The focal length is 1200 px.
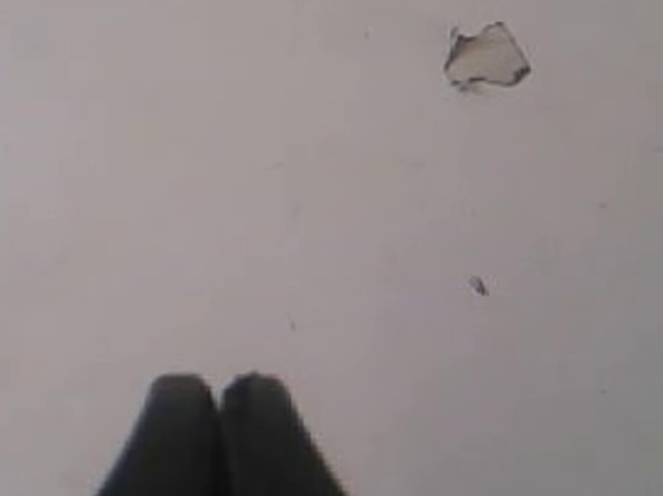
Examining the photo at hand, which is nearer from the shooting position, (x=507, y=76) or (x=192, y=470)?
(x=192, y=470)

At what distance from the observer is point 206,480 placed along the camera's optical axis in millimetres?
95

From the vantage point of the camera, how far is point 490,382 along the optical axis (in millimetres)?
251

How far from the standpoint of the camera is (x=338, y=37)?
0.311 metres

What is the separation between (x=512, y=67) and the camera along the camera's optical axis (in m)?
0.305

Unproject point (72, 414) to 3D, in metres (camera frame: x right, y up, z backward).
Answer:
(-0.053, -0.034, -0.245)

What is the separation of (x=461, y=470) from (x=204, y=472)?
0.149m

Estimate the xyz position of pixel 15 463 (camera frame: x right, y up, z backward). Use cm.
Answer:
(-6.3, -4.3, -23.9)

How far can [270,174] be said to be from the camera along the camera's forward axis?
284mm

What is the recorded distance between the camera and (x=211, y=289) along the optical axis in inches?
10.40

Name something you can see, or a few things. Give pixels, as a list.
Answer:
- small clear scrap (483, 59)

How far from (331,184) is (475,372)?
5.8 centimetres

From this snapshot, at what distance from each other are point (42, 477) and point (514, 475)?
91 millimetres

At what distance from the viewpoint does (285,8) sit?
1.042 feet

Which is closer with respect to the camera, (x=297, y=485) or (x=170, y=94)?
(x=297, y=485)

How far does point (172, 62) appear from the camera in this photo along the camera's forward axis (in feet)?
1.004

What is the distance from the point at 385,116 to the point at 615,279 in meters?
0.067

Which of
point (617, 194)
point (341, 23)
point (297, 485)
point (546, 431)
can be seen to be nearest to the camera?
point (297, 485)
